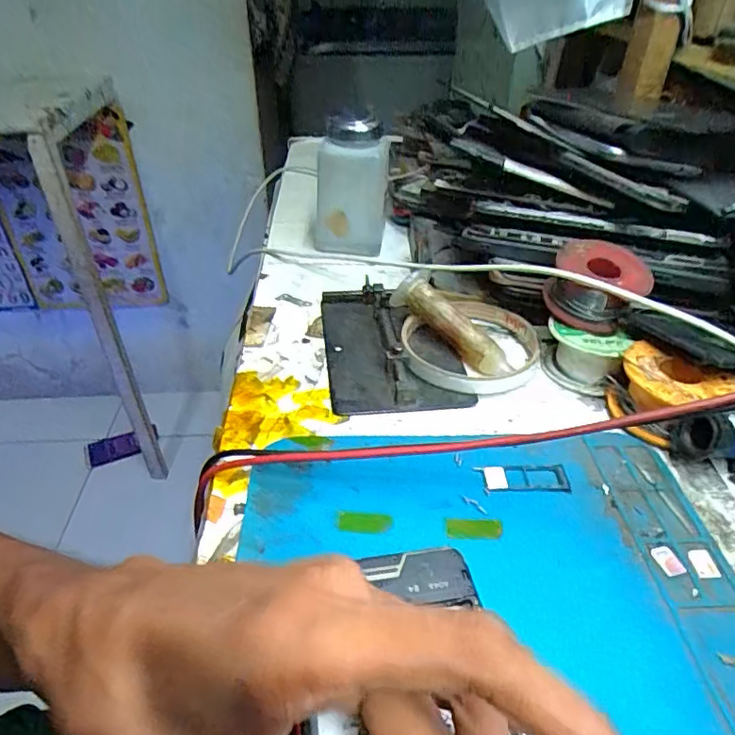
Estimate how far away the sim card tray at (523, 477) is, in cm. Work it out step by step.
Edges: (482, 478), (567, 478)
Real size ≈ 4.0 cm
Size in pixels = 567 − 482 = 85 px
Focal length ≈ 550 px
Distance from the camera = focal length × real size ÷ size in pixels = 550 × 4.0 ÷ 85 = 25.9 cm
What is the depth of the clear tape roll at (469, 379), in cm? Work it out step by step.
Edges: (400, 333), (539, 361)
Real size ≈ 8.6 cm
Size in pixels = √((539 − 400)² + (361 − 333)²) = 142 px
Distance from the camera = focal length × real size ÷ size in pixels = 550 × 8.6 ÷ 142 = 33.3 cm
